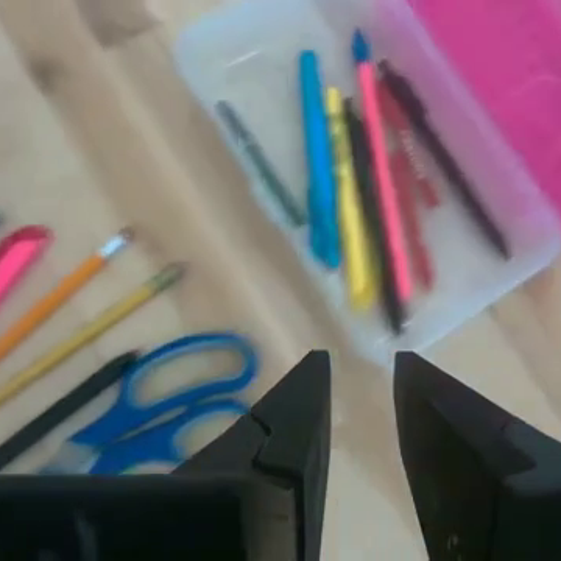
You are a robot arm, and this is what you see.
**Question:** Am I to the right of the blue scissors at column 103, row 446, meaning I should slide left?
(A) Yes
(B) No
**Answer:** A

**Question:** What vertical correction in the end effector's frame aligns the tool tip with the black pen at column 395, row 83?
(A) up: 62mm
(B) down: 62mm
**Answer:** A

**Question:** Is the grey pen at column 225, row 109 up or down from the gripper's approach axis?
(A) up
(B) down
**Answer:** A

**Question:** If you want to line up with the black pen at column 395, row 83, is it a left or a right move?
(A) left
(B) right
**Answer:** B

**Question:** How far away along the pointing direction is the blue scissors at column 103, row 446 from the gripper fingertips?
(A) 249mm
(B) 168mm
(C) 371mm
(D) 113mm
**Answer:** D

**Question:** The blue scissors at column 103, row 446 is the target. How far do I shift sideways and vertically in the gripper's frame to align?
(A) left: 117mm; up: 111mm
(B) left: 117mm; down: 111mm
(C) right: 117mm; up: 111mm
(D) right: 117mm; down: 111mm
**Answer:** B

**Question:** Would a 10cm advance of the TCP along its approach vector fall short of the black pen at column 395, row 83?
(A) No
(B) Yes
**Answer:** B

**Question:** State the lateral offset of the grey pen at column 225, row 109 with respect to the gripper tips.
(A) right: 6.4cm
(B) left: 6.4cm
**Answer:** B

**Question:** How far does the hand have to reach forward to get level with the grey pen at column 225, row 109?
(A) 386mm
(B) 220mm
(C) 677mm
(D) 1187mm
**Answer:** B

